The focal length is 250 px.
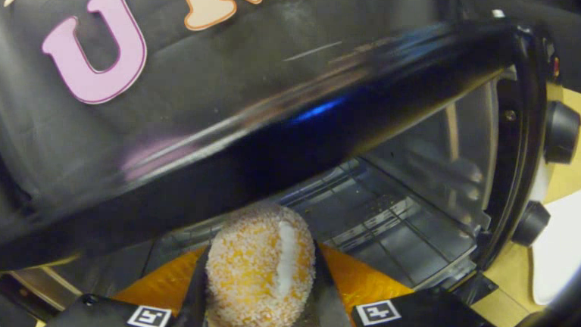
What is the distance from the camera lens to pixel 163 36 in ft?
1.31

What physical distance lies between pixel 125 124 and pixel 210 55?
0.26 metres

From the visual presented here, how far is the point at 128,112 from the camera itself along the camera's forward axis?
1.485 ft

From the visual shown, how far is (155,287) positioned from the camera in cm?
8.4

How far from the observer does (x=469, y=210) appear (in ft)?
0.38

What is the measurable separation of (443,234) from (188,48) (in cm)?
53.6

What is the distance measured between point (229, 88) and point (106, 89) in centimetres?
28.9

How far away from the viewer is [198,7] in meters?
0.39

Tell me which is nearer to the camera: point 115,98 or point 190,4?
point 190,4

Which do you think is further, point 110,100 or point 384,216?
point 110,100

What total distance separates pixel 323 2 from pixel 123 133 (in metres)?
0.57

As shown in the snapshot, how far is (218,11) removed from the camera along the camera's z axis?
1.321 feet

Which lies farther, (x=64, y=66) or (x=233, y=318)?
(x=64, y=66)

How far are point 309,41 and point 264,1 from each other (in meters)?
0.14

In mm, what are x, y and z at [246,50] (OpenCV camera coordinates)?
(-86, -267, 456)

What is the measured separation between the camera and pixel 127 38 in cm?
38.0

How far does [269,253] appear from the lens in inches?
4.24

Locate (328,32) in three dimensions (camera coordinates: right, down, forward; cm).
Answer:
(9.2, -32.7, 47.3)

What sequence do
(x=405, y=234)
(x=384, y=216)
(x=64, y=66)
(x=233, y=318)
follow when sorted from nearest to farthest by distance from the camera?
(x=233, y=318)
(x=405, y=234)
(x=384, y=216)
(x=64, y=66)

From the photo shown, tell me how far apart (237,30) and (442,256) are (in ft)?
1.75

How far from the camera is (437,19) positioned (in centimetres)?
50.2

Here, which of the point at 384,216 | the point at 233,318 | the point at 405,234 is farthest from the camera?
the point at 384,216

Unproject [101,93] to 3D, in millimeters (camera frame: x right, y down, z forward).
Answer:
(-419, -176, 416)
